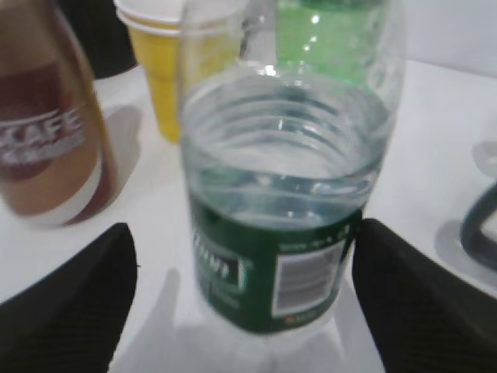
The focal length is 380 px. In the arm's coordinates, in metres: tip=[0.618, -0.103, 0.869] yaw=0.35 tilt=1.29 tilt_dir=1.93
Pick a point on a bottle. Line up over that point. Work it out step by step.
Bottle: at (57, 166)
Spot straight below the gripper: (247, 325)
Offset right in the image: about -0.079 m
Offset up in the image: about 0.051 m
Image right, in the arm's axes = (cos(yaw), sin(yaw)) = (cos(0.35), sin(0.35)) = (0.939, 0.343)
Image up, in the arm's axes = (-sin(yaw), cos(yaw)) = (-0.343, 0.939)
Move = offset right * image right + offset up * image up = -0.079 * (0.939, 0.343) + 0.051 * (-0.343, 0.939) = (-0.092, 0.021) m
Target = tip + move = (0.618, -0.103) + (-0.092, 0.021) = (0.526, -0.082) m
Distance to move = sqrt((-0.092)^2 + 0.021^2) = 0.094 m
Lined up already (within 0.02 m)? 0.094 >= 0.02, so no
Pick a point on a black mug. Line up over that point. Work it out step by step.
Black mug: at (101, 33)
Spot straight below the gripper: (247, 325)
Offset right in the image: about -0.104 m
Offset up in the image: about 0.206 m
Image right, in the arm's axes = (cos(yaw), sin(yaw)) = (cos(0.35), sin(0.35)) = (0.939, 0.343)
Image up, in the arm's axes = (-sin(yaw), cos(yaw)) = (-0.343, 0.939)
Move = offset right * image right + offset up * image up = -0.104 * (0.939, 0.343) + 0.206 * (-0.343, 0.939) = (-0.168, 0.158) m
Target = tip + move = (0.618, -0.103) + (-0.168, 0.158) = (0.450, 0.055) m
Distance to move = sqrt((-0.168)^2 + 0.158^2) = 0.231 m
Lined up already (within 0.02 m)? 0.231 >= 0.02, so no
